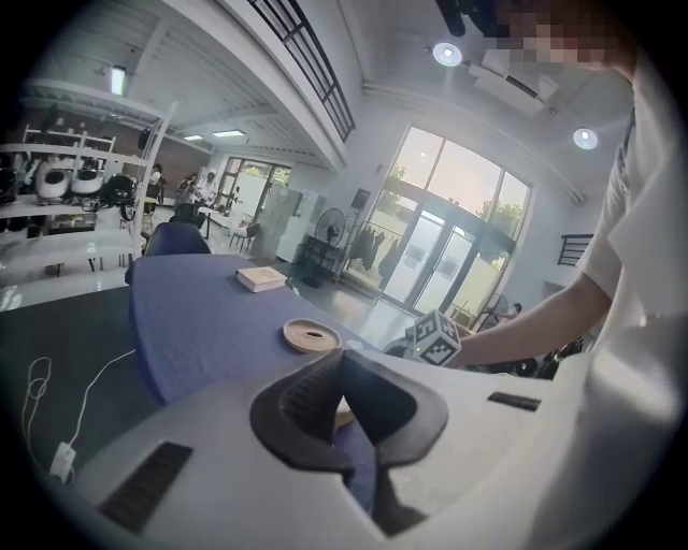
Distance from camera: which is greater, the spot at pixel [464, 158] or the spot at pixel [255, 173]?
The spot at pixel [255, 173].
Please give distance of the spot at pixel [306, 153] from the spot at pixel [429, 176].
About 10 feet.
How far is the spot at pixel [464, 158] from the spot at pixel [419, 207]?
About 6 feet.
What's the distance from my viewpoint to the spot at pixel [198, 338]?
About 1 foot.
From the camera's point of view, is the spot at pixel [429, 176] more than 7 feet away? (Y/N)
Y.
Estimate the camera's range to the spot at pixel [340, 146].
About 9 feet.
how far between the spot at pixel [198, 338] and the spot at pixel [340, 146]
About 12 feet.
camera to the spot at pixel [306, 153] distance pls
About 12 feet.
